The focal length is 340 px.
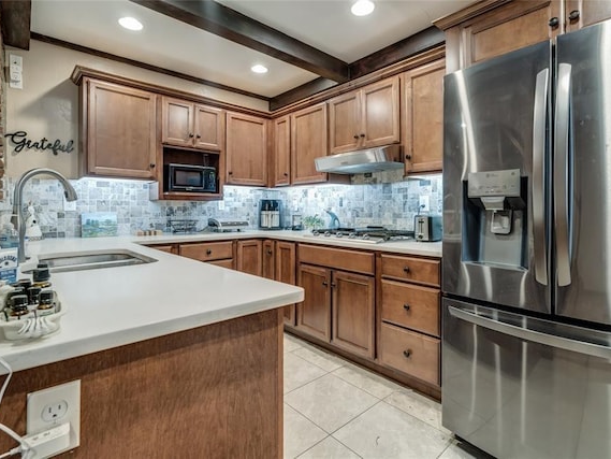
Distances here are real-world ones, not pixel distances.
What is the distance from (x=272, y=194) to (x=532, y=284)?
10.4 feet

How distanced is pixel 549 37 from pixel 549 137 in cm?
67

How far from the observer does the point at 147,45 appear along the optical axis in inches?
110

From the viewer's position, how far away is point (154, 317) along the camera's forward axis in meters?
0.73

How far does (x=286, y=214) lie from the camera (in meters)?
4.06

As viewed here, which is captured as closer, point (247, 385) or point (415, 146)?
point (247, 385)

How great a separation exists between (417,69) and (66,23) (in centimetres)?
254

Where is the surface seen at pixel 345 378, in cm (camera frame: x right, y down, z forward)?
(28, 103, 234)

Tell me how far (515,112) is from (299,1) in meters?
1.52

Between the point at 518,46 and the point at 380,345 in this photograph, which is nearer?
the point at 518,46

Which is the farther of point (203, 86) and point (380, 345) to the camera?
point (203, 86)

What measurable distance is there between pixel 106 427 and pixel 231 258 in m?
2.50

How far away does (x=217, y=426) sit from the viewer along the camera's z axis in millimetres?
836

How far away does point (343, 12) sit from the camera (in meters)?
2.26

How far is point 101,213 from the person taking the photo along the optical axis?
9.92 ft

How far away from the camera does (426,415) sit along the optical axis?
1910mm

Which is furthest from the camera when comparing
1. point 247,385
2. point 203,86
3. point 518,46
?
point 203,86

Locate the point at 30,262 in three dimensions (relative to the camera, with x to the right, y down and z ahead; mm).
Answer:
(-1279, 155, 1613)

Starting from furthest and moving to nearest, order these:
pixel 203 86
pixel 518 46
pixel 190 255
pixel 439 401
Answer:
pixel 203 86, pixel 190 255, pixel 439 401, pixel 518 46

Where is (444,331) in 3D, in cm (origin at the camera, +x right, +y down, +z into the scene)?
(72, 53, 174)

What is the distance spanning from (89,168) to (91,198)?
378 millimetres

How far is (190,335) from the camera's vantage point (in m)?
0.79

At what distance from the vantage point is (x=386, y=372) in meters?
2.37
